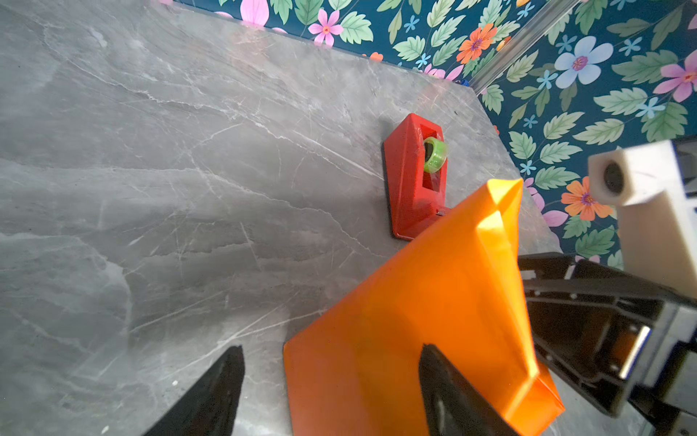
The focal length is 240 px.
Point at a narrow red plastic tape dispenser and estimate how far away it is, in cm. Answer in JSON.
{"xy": [409, 180], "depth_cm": 31.3}
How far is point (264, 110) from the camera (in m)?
0.31
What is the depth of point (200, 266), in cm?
21.2
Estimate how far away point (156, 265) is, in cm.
19.8
